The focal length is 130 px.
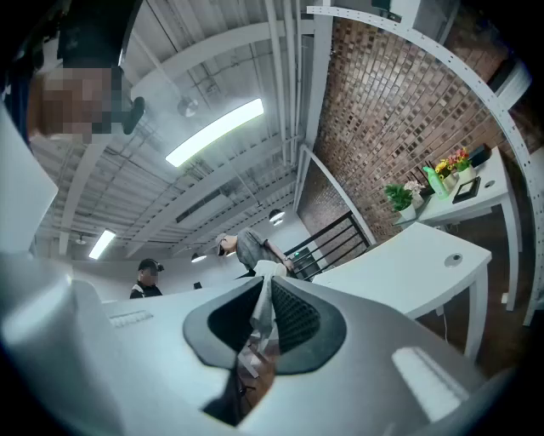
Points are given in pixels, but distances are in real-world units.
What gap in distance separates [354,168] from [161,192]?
3118 millimetres

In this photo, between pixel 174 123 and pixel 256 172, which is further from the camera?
pixel 256 172

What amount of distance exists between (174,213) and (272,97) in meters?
2.581

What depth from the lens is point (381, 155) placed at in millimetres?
1021

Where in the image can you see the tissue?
(262, 306)

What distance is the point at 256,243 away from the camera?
1.361m

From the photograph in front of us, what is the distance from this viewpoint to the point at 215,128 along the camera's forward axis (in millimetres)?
1012

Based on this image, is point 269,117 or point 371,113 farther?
point 269,117

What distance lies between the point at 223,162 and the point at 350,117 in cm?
204.7

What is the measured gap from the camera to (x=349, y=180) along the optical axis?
68.82 inches

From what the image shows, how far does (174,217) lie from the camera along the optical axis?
2.221m

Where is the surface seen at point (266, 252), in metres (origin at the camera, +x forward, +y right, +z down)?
(1.351, -0.052, 0.400)

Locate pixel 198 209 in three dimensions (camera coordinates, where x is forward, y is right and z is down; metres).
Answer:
(2.459, -1.513, -0.132)

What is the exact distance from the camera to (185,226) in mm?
2720

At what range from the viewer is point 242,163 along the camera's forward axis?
2.156 meters

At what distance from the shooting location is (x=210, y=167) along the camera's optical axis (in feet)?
6.850

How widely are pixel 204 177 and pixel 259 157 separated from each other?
1.074 m

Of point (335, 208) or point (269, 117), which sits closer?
point (269, 117)
